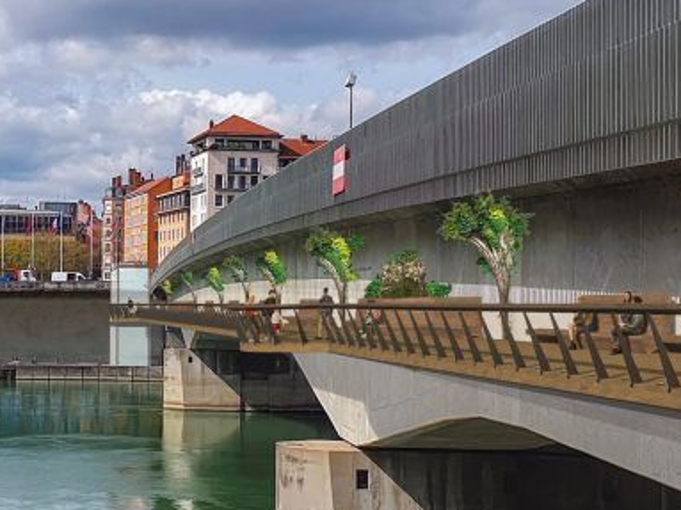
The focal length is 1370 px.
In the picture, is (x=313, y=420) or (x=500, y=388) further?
(x=313, y=420)

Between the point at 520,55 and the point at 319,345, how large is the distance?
26.6 feet

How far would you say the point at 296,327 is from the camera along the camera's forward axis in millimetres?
35471

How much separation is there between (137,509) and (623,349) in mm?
32614

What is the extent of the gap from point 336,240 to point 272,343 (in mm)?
8351

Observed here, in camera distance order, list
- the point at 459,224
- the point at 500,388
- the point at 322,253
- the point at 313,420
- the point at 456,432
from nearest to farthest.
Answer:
the point at 500,388, the point at 456,432, the point at 459,224, the point at 322,253, the point at 313,420

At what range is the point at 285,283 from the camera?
58072 millimetres

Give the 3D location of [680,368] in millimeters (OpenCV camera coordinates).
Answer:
(3365, 1132, 13712)

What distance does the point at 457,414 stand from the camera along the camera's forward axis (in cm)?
2125

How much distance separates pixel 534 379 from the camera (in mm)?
17301

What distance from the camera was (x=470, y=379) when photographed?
20774mm

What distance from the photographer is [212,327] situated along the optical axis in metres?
50.4

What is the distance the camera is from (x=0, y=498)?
1831 inches

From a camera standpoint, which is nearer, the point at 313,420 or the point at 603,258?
the point at 603,258

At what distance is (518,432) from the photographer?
76.1ft

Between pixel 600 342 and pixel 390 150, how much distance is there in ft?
79.9

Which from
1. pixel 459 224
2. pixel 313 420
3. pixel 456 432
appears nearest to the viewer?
pixel 456 432

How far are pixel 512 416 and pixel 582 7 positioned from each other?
10754mm

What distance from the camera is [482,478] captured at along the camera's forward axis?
26061mm

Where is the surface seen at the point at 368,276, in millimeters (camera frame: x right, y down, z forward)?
(916, 696, 44433)

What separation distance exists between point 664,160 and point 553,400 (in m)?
7.02

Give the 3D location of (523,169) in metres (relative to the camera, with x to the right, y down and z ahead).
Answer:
(3.82, -1.78, 28.91)
